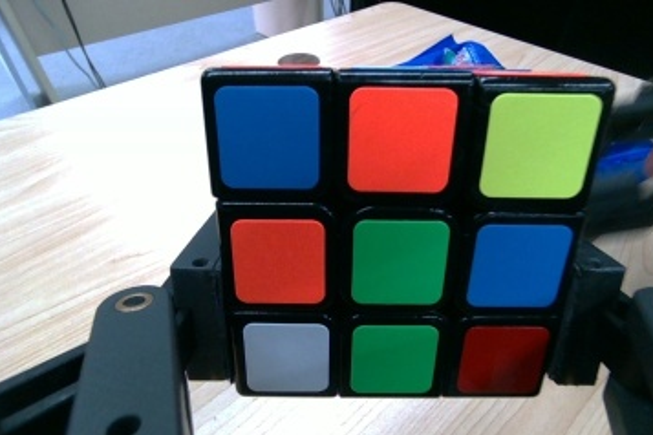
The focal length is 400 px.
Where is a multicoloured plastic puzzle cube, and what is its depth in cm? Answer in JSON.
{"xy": [399, 238], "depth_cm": 6.8}
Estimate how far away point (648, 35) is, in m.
0.854
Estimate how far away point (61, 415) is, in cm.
6.0
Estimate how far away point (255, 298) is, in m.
0.074
